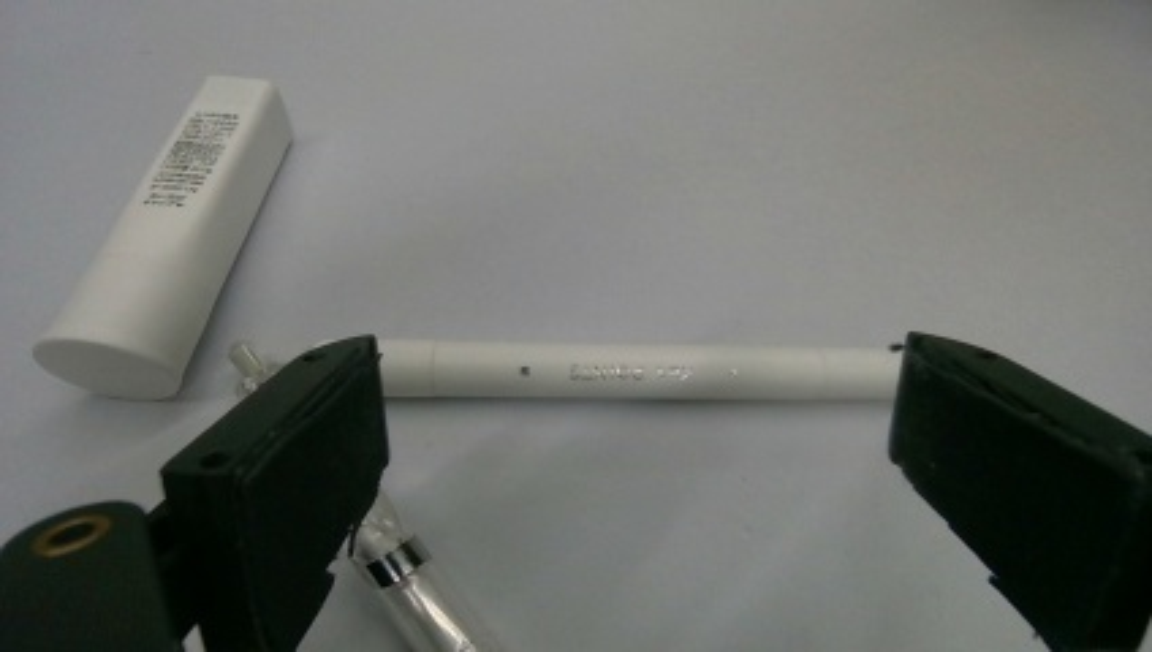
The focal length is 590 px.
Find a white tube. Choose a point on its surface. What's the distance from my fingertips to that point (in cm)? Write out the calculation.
Where the fingertips would meet: at (626, 365), depth ≈ 11.4 cm
White tube: at (465, 370), depth ≈ 13.5 cm
Ahead = object depth − fingertip depth = 13.5 − 11.4 = 2.1 cm
Right of the fingertips ≈ -3.5 cm
Down from the fingertips ≈ 0.3 cm
Distance = √(ahead² + right² + down²) = √(2.1² + (-3.5)² + 0.3²) = 4.1 cm
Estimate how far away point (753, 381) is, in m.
0.141
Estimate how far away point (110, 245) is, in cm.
12.5
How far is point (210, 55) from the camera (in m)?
0.195
